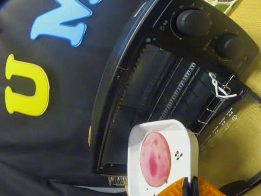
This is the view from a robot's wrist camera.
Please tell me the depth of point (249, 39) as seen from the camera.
0.150 m
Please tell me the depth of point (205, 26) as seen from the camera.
0.137 m
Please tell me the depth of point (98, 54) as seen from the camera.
0.618 m
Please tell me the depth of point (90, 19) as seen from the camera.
0.547 m
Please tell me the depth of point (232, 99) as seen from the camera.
0.173 m
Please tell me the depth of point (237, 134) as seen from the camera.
0.186 m
